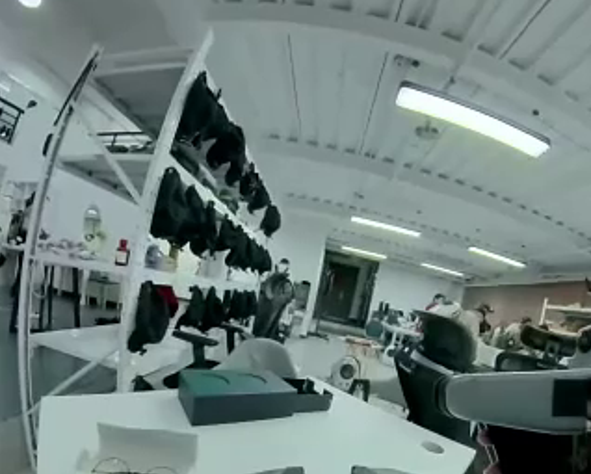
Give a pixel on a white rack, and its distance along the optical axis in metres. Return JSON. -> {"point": [147, 203], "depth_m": 1.0}
